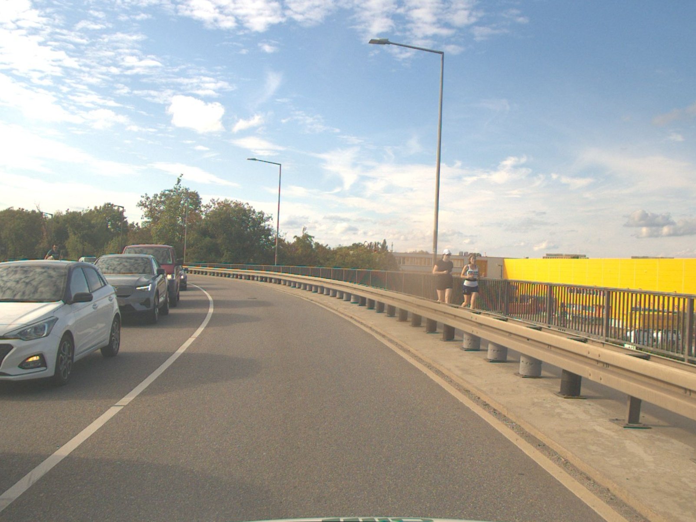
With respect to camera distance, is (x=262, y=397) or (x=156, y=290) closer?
(x=262, y=397)

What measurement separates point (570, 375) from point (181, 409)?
410 centimetres

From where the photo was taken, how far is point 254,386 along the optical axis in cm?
861

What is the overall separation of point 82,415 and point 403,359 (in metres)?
5.27

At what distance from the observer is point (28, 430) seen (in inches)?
249

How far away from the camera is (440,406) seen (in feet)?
24.4

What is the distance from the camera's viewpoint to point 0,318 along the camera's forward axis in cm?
806

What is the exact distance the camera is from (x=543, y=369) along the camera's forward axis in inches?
348

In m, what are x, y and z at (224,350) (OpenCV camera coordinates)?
(-2.10, 1.45, 11.92)

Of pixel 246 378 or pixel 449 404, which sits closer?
pixel 449 404

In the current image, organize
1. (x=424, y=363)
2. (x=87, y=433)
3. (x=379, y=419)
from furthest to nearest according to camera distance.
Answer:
1. (x=424, y=363)
2. (x=379, y=419)
3. (x=87, y=433)

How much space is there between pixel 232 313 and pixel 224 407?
12.7 metres

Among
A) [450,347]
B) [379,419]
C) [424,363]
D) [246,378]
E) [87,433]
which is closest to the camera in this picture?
[87,433]

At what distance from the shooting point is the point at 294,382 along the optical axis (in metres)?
8.86

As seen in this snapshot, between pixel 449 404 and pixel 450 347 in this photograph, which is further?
pixel 450 347

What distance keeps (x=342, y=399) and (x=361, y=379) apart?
4.17ft

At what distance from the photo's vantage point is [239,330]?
15267 millimetres

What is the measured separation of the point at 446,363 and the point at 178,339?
18.6 feet

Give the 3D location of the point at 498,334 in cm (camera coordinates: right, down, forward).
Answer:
(199, 93, 932)

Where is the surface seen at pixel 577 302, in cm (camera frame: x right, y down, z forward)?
(451, 77, 1381)

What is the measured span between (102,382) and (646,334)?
27.2ft

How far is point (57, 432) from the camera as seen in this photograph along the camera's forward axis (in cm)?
624

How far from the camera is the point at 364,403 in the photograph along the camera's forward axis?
7606mm
